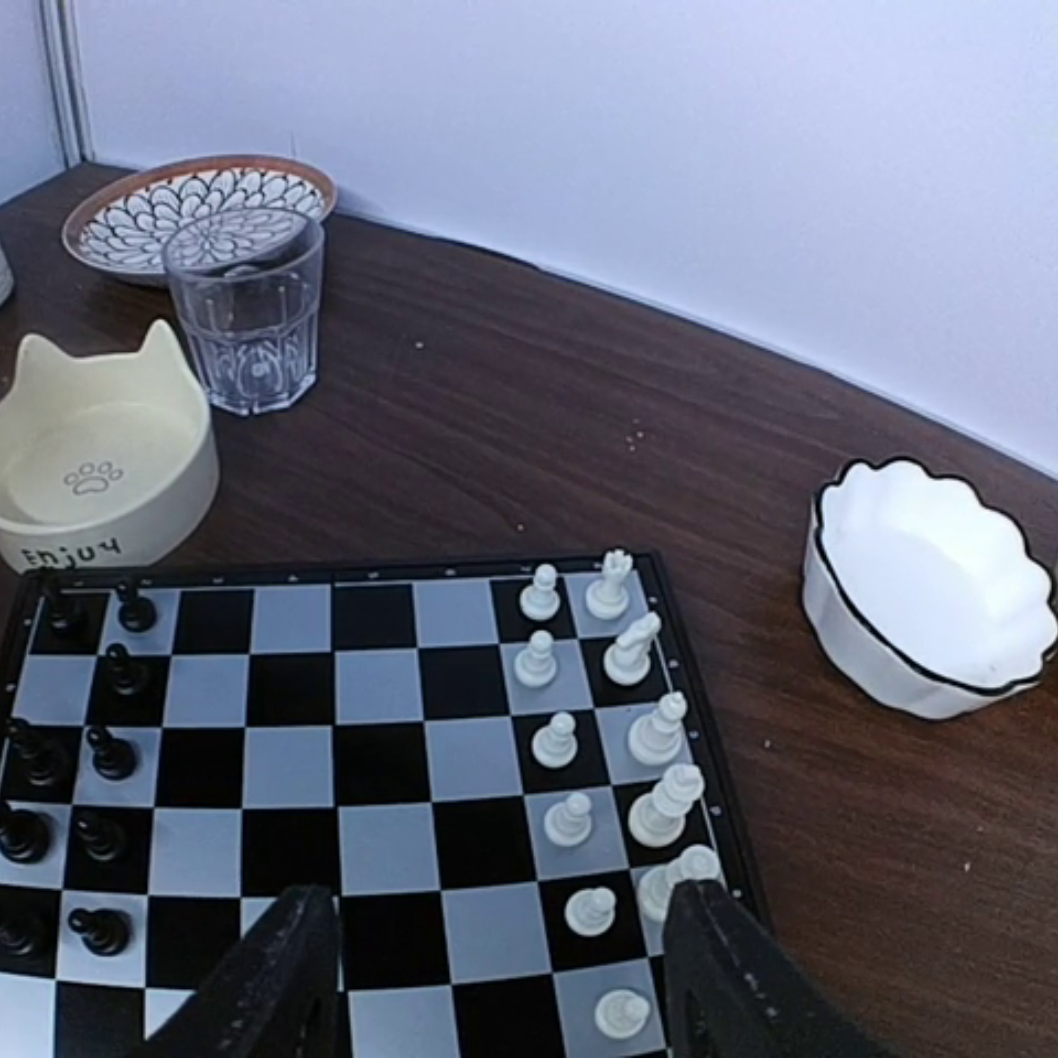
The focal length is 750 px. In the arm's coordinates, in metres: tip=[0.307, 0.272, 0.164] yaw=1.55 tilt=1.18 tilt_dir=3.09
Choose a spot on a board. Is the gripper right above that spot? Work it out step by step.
Board: pixel (331, 726)
Spot straight below the gripper: (471, 1022)
Gap right in the picture ≈ -0.051 m
Gap up in the picture ≈ 0.101 m
Picture right, in the arm's axes = (cos(yaw), sin(yaw)) = (cos(1.55), sin(1.55)) = (0.021, 1.000)
Picture up, in the arm's axes = (-sin(yaw), cos(yaw)) = (-1.000, 0.021)
Move = gap right × picture right + gap up × picture up = -0.051 × (0.021, 1.000) + 0.101 × (-1.000, 0.021) = (-0.102, -0.049) m
Goal = tip + move = (0.307, 0.272) + (-0.102, -0.049) = (0.205, 0.223) m
Length of the move = √((-0.102)² + (-0.049)²) = 0.113 m
Lined up (within 0.02 m)? 0.113 ≥ 0.02, so no
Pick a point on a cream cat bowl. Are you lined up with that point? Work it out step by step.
Cream cat bowl: pixel (91, 468)
Spot straight below the gripper: (471, 1022)
Gap right in the picture ≈ -0.194 m
Gap up in the picture ≈ 0.231 m
Picture right, in the arm's axes = (cos(yaw), sin(yaw)) = (cos(1.55), sin(1.55)) = (0.021, 1.000)
Picture up, in the arm's axes = (-sin(yaw), cos(yaw)) = (-1.000, 0.021)
Move = gap right × picture right + gap up × picture up = -0.194 × (0.021, 1.000) + 0.231 × (-1.000, 0.021) = (-0.235, -0.189) m
Goal = tip + move = (0.307, 0.272) + (-0.235, -0.189) = (0.072, 0.083) m
Length of the move = √((-0.235)² + (-0.189)²) = 0.302 m
Lined up (within 0.02 m)? 0.302 ≥ 0.02, so no
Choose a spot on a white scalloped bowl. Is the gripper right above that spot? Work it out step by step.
White scalloped bowl: pixel (929, 594)
Spot straight below the gripper: (471, 1022)
Gap right in the picture ≈ 0.231 m
Gap up in the picture ≈ 0.183 m
Picture right, in the arm's axes = (cos(yaw), sin(yaw)) = (cos(1.55), sin(1.55)) = (0.021, 1.000)
Picture up, in the arm's axes = (-sin(yaw), cos(yaw)) = (-1.000, 0.021)
Move = gap right × picture right + gap up × picture up = 0.231 × (0.021, 1.000) + 0.183 × (-1.000, 0.021) = (-0.178, 0.235) m
Goal = tip + move = (0.307, 0.272) + (-0.178, 0.235) = (0.129, 0.507) m
Length of the move = √((-0.178)² + 0.235²) = 0.295 m
Lined up (within 0.02 m)? 0.295 ≥ 0.02, so no
